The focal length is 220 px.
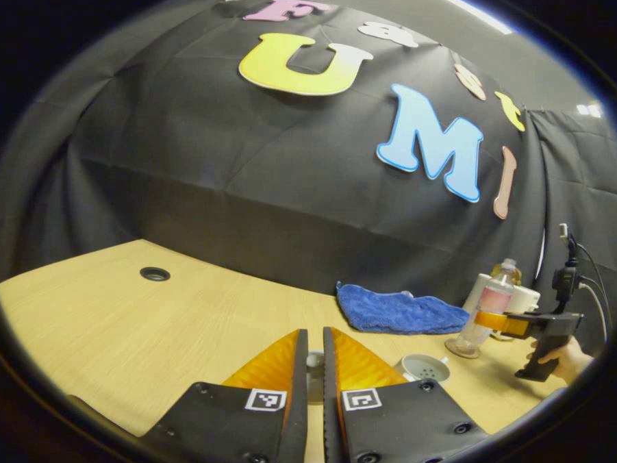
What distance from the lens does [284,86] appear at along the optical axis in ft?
1.387

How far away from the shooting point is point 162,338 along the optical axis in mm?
178

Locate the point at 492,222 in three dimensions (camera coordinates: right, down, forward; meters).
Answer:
(0.657, -0.044, 0.578)

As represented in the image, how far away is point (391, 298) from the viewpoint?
19.31 inches

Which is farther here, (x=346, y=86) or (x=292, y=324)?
(x=346, y=86)

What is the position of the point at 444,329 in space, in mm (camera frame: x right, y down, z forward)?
(308, 252, 379)

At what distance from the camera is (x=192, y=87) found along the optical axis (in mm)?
378

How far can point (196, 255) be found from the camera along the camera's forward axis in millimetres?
467

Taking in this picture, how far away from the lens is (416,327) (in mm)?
366

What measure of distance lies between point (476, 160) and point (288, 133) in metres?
0.602

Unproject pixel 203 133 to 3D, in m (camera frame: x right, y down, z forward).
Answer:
(-0.238, -0.251, 0.408)

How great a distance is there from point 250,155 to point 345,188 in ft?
0.746

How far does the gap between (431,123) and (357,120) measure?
250 millimetres

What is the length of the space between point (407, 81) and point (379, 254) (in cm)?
61.7

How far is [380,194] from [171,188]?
48.8 centimetres

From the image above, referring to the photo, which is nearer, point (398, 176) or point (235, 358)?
point (235, 358)

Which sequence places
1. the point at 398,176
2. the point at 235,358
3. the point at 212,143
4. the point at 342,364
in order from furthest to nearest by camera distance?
the point at 398,176, the point at 212,143, the point at 235,358, the point at 342,364

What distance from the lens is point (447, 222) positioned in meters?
0.542

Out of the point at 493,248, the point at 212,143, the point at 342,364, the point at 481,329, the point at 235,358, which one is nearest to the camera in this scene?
the point at 342,364

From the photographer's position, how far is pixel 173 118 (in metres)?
0.384

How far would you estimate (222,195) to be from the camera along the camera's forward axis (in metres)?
0.440

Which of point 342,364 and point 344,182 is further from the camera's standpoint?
point 344,182

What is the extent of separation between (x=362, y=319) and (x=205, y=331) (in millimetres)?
261
